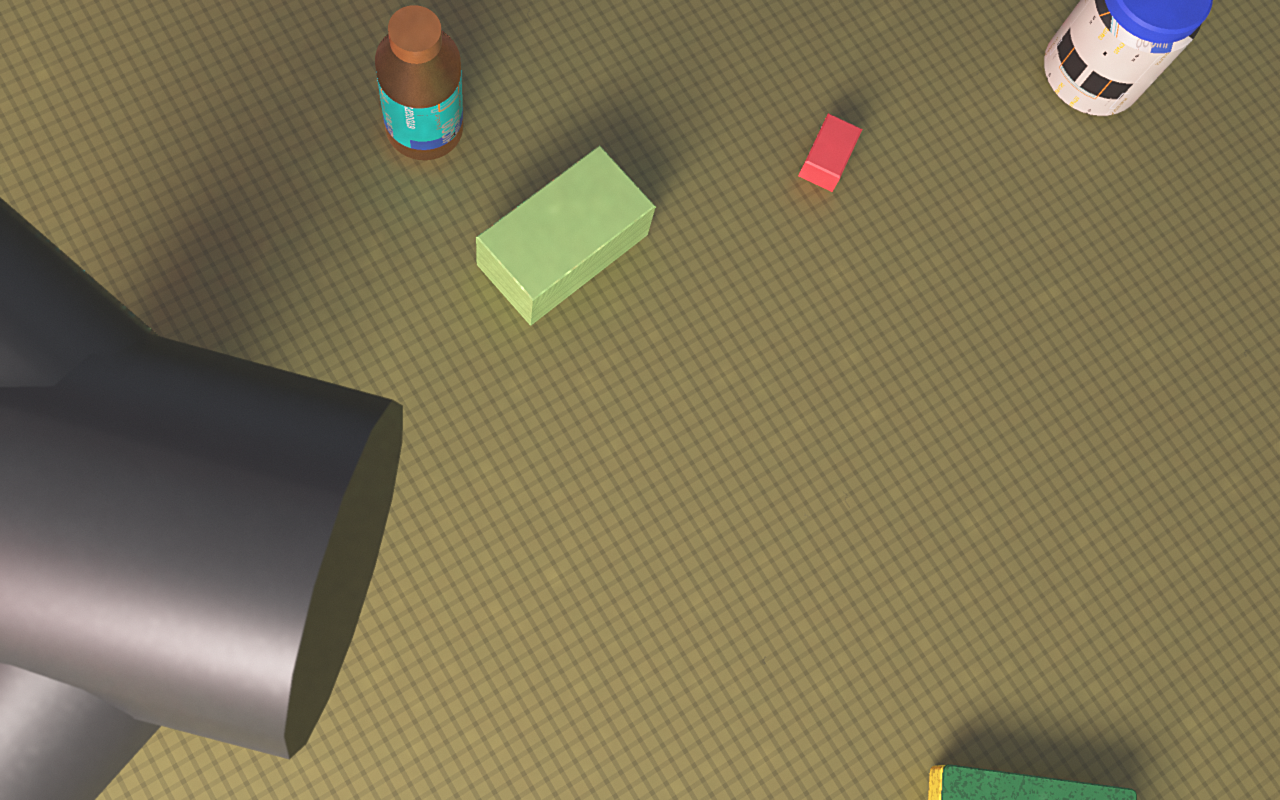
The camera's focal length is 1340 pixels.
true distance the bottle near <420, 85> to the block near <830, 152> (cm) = 26.9
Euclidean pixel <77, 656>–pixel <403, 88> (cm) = 52.8
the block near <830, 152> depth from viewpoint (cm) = 87.4
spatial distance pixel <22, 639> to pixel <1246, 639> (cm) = 74.2
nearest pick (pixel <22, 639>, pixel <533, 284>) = pixel <22, 639>
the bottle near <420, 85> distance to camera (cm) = 78.3
